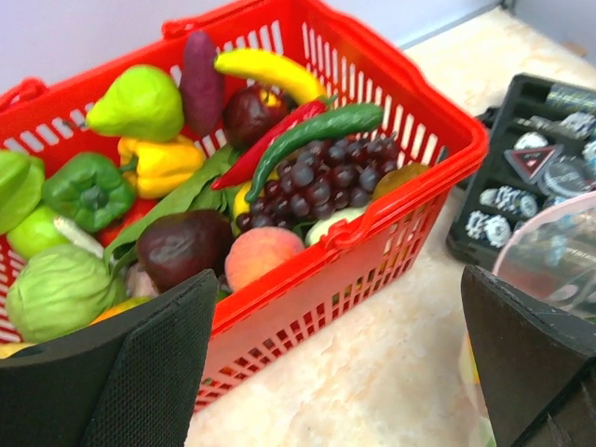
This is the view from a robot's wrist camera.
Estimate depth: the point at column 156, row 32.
55.1cm

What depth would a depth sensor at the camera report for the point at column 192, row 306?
12.4cm

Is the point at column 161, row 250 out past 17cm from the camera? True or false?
true

